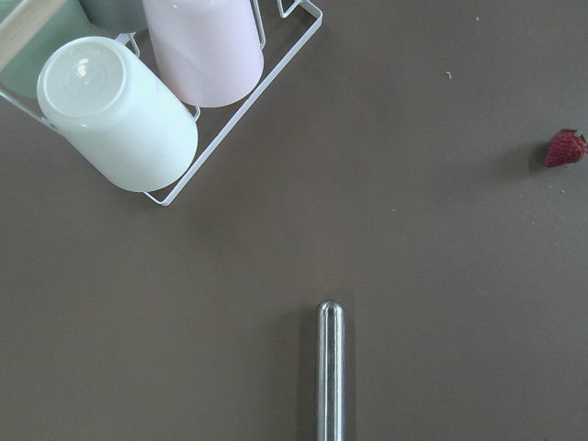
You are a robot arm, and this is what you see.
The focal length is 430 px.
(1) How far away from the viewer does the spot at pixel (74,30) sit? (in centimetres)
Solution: 26.6 centimetres
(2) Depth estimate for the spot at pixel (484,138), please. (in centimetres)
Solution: 39.1 centimetres
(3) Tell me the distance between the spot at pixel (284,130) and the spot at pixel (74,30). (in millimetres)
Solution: 181 millimetres
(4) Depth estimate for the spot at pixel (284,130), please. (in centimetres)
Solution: 38.9 centimetres
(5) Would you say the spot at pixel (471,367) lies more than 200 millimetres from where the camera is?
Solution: yes
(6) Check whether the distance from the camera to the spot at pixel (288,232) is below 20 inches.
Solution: yes
